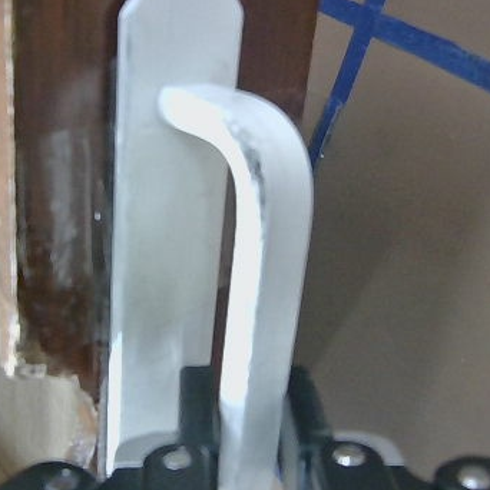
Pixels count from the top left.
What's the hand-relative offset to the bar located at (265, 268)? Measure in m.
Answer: That's 0.002 m right, 0.040 m up and 0.031 m back.
